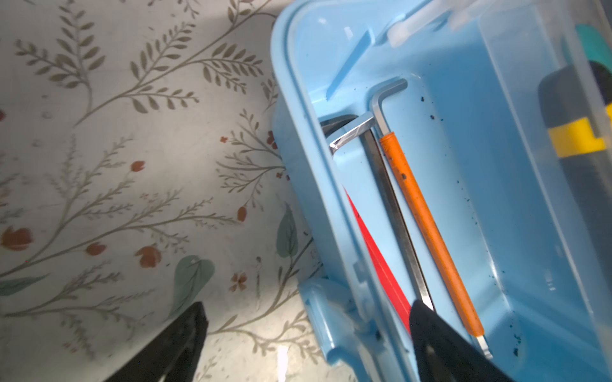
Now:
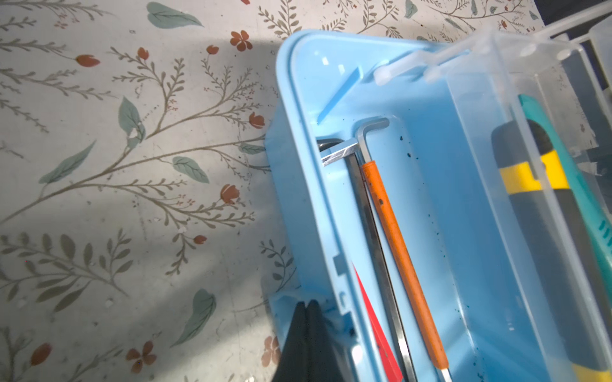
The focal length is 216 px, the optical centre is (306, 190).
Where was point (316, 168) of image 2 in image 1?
moved
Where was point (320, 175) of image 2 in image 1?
moved
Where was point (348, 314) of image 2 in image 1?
moved
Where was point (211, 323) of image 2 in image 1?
out of view
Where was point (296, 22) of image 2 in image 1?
[94, 51]
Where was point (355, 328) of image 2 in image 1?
moved
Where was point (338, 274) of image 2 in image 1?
moved
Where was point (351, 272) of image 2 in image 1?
moved
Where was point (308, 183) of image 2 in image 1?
moved
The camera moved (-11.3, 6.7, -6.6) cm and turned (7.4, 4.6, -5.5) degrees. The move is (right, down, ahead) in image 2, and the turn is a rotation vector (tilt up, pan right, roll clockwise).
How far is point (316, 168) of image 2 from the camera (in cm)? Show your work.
Same point in image 1: it moved, so can't triangulate
Estimated depth ≈ 8.6 cm
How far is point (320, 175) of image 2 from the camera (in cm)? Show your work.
Same point in image 1: it moved, so can't triangulate
Estimated depth ≈ 8.5 cm
